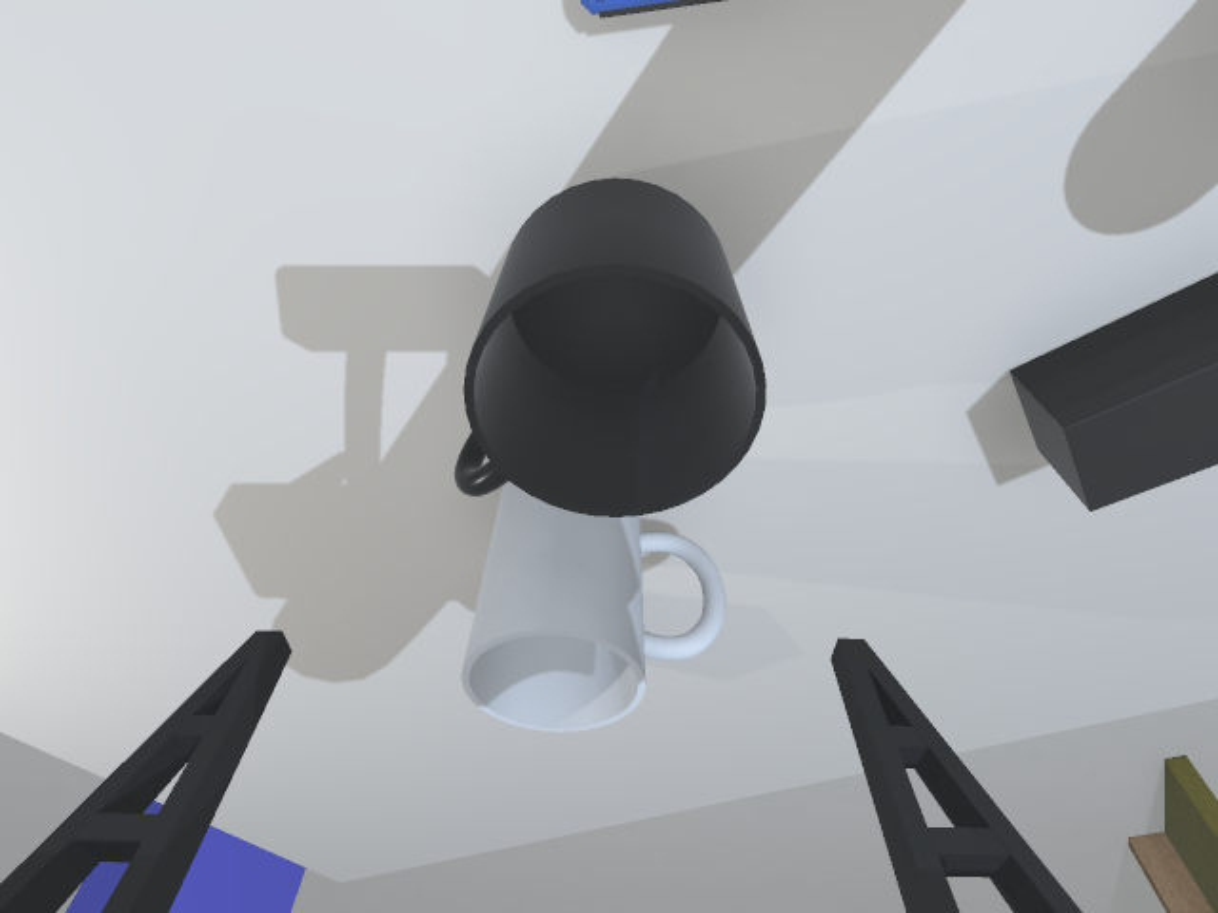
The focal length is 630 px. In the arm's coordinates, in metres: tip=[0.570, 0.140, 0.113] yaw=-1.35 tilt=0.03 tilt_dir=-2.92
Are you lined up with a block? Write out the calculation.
Block: pixel (1129, 398)
Going straight down, the gripper lands at: (591, 288)
Gap right in the image ~ 0.196 m
Gap up in the image ~ -0.022 m
Image right, in the arm's axes = (cos(yaw), sin(yaw)) = (cos(-1.35), sin(-1.35)) = (0.219, -0.976)
Image up, in the arm's axes = (-sin(yaw), cos(yaw)) = (0.976, 0.219)
Move = gap right * image right + gap up * image up = 0.196 * (0.219, -0.976) + (-0.022) * (0.976, 0.219) = (0.021, -0.196) m
Target = tip + move = (0.570, 0.140) + (0.021, -0.196) = (0.591, -0.056) m
Length of the move = sqrt(0.021**2 + (-0.196)**2) = 0.197 m
Lined up (within 0.02 m)? 0.197 >= 0.02, so no
